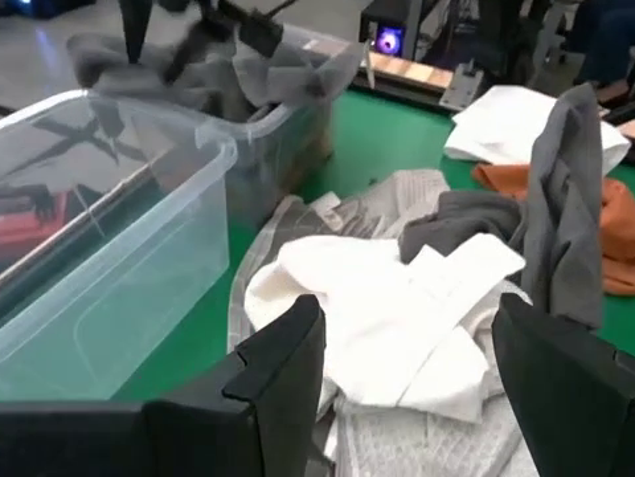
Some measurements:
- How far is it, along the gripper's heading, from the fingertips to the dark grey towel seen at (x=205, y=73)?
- 0.384 m
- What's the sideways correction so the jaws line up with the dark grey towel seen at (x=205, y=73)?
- left by 0.182 m
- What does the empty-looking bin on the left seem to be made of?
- It seems to be made of clear plastic.
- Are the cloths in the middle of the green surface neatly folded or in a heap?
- They are lying in a loose, crumpled heap.
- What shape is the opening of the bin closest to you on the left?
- It looks roughly rectangular with rounded corners.
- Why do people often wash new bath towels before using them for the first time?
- Washing removes leftover finishes and loose lint, which helps the towels absorb water better.
